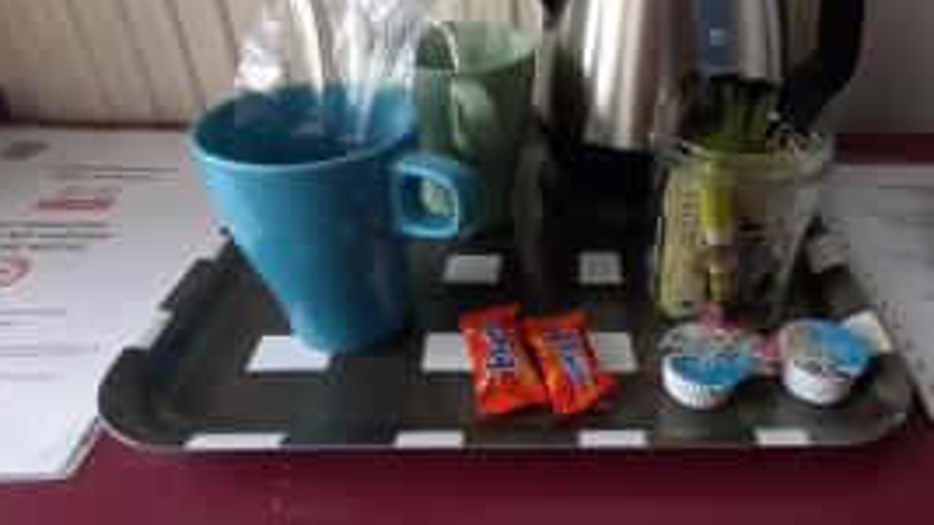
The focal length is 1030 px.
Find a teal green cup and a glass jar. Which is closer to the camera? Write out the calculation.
Teal green cup: at (330, 204), depth: about 41.7 cm
Glass jar: at (732, 225), depth: about 48.1 cm
Compare the depths: 41.7 < 48.1
Answer: teal green cup
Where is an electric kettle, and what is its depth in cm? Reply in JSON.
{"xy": [676, 15], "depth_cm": 51.7}
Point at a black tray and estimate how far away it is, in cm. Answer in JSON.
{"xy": [439, 376], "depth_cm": 46.4}
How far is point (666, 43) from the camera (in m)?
0.52
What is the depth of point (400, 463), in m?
0.43
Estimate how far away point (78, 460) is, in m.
0.42
